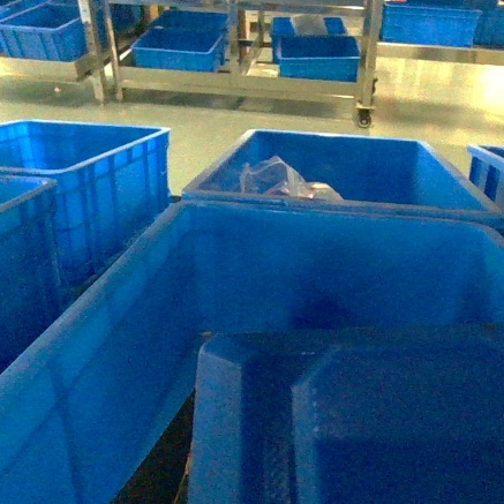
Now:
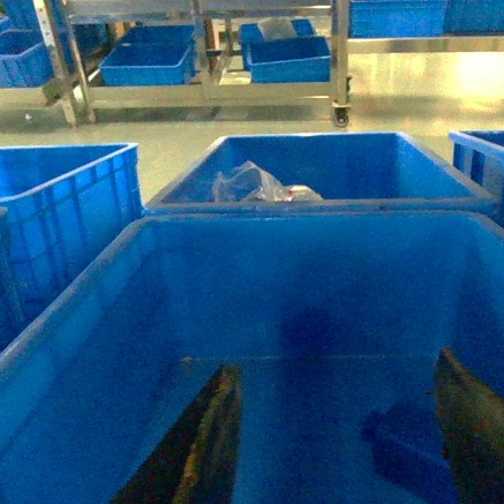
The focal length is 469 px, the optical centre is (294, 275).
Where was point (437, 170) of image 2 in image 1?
[453, 181]
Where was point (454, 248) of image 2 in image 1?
[461, 255]
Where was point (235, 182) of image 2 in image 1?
[261, 175]
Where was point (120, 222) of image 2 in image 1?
[148, 201]
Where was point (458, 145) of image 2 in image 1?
[476, 159]
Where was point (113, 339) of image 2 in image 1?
[152, 306]
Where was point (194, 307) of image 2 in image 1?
[219, 286]
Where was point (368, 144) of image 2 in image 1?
[389, 150]
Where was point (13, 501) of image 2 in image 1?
[75, 426]
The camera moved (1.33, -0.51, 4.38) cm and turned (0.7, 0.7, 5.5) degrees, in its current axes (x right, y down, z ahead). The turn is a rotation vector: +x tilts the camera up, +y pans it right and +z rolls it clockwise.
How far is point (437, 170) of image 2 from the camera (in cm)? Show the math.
In image 1: (453, 181)
Lens distortion: small
Corrected for the turn = (453, 181) rotated by (-0.7, -0.7, -5.5) degrees = (437, 173)
Shift in y = 173 - 170 = 3 px, too small to triangulate
Estimated depth ~ 60.0 cm
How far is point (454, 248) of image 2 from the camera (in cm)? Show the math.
In image 1: (461, 255)
Lens distortion: small
Corrected for the turn = (461, 255) rotated by (-0.7, -0.7, -5.5) degrees = (452, 245)
Shift in y = 245 - 248 = -3 px, too small to triangulate
Estimated depth ~ 42.5 cm
